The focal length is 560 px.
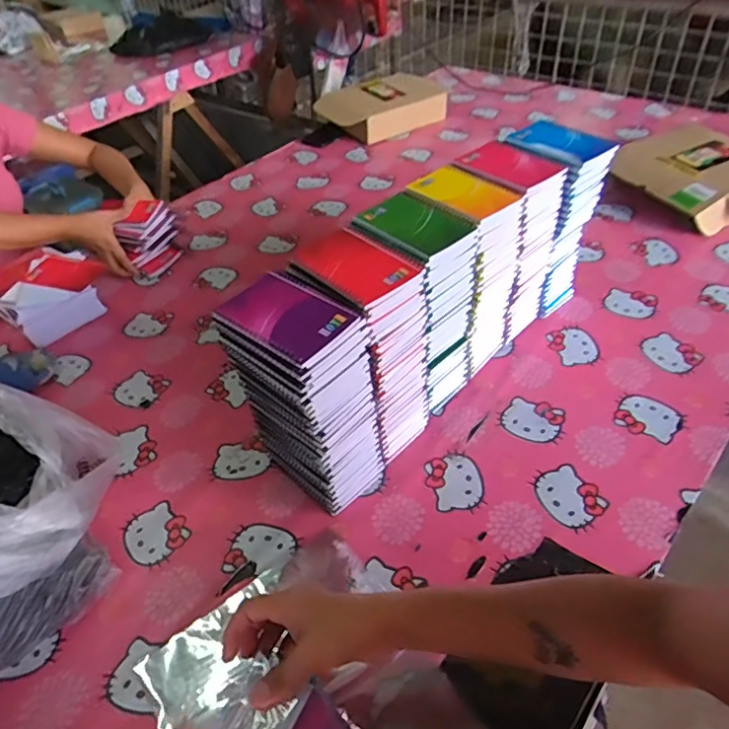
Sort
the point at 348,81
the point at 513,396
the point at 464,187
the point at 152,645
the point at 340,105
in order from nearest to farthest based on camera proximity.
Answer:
1. the point at 152,645
2. the point at 464,187
3. the point at 513,396
4. the point at 340,105
5. the point at 348,81

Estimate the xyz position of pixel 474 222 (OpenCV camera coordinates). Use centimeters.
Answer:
(13.1, -16.9, 66.1)

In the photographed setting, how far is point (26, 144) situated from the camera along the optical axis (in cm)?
125.4

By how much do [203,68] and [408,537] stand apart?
240.4cm

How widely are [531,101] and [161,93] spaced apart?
1432 millimetres

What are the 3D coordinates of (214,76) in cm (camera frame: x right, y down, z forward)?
(-65.7, -126.3, 243.7)

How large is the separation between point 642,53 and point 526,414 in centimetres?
169.0

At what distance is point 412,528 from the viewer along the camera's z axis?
0.686 meters

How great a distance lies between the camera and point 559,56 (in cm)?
182.5

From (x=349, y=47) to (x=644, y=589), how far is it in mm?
2270

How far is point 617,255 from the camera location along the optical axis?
112.2 cm

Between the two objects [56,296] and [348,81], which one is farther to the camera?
[348,81]

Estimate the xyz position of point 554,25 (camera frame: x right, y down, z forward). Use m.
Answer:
(0.604, -1.078, 1.767)

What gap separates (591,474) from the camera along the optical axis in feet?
2.383

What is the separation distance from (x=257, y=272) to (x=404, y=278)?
1.951ft

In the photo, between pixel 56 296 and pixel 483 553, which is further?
pixel 56 296

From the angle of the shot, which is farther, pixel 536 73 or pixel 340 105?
pixel 536 73

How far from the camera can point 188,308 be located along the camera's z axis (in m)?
1.051

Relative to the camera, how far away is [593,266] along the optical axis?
3.557 feet

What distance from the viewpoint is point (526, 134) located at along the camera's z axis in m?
0.833

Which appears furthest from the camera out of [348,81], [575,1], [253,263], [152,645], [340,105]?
[348,81]

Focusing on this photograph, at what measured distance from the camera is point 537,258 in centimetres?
84.0

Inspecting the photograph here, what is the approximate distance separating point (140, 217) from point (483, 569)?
0.914m
